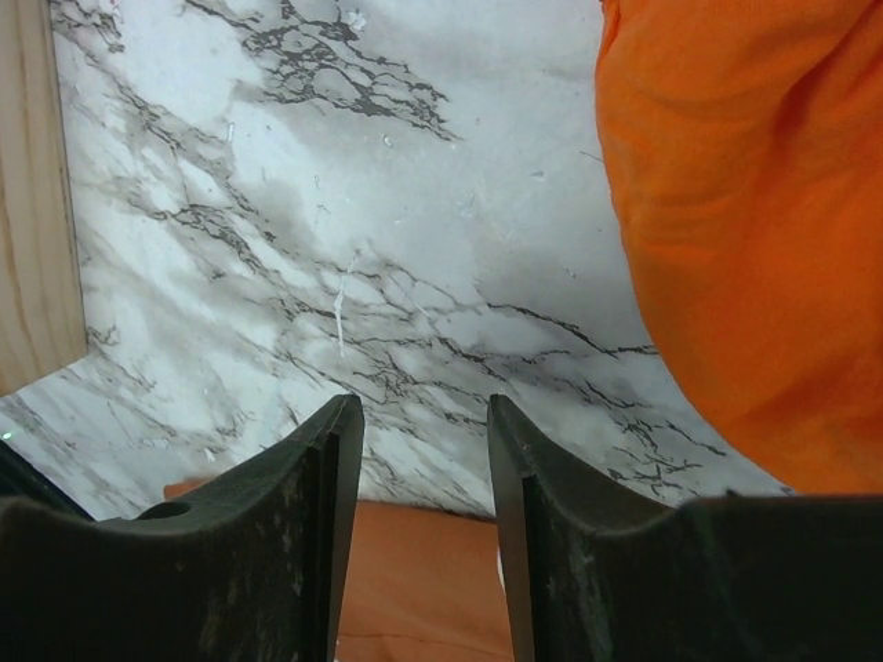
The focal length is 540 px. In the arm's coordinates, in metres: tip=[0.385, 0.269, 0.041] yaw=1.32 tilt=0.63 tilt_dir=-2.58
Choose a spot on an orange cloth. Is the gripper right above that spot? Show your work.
Orange cloth: at (740, 106)
Spot straight below the gripper: (463, 366)
Error right in the image ≈ 0.063 m
Error up in the image ≈ 0.077 m
Image right, in the arm's axes = (cos(yaw), sin(yaw)) = (cos(1.32), sin(1.32)) = (0.248, 0.969)
Image up, in the arm's axes = (-sin(yaw), cos(yaw)) = (-0.969, 0.248)
Move = error right × image right + error up × image up = 0.063 × (0.248, 0.969) + 0.077 × (-0.969, 0.248) = (-0.059, 0.080) m
New position = tip + move = (0.385, 0.269) + (-0.059, 0.080) = (0.326, 0.349) m
Length of the move = √((-0.059)² + 0.080²) = 0.099 m
Lined up (within 0.02 m)? 0.099 ≥ 0.02, so no
